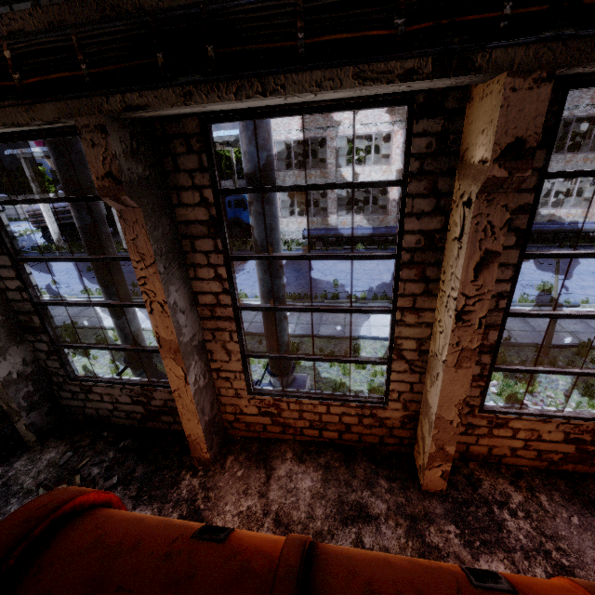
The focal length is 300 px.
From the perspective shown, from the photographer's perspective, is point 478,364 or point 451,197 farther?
point 478,364

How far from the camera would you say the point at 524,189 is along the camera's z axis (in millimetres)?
3910

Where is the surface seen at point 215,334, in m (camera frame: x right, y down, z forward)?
(-1.61, 0.72, 5.80)

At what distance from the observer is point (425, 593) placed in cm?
282

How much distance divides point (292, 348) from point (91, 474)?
623 cm

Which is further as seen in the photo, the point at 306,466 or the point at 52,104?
the point at 306,466

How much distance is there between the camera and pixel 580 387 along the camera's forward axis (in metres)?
8.36

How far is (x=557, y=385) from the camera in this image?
8477 millimetres

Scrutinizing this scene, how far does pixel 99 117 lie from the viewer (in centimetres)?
345

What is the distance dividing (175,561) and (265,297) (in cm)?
435

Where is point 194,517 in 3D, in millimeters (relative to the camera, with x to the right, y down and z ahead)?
(-1888, 4042, 5469)

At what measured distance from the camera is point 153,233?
4.35 metres

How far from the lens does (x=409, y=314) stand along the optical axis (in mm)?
4945

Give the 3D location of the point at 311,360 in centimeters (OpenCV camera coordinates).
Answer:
(28, 121, 571)

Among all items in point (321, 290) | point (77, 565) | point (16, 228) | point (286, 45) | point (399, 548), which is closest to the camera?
point (286, 45)

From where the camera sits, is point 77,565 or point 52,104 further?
point 52,104

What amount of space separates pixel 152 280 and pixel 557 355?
1198 centimetres

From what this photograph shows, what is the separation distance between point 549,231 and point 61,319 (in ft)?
94.6

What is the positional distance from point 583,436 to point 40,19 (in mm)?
9862

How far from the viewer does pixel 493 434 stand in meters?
5.72

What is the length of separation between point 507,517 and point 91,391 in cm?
896

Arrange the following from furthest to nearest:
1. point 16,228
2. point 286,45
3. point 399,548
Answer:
point 16,228, point 399,548, point 286,45

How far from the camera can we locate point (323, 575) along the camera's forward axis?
2986 mm
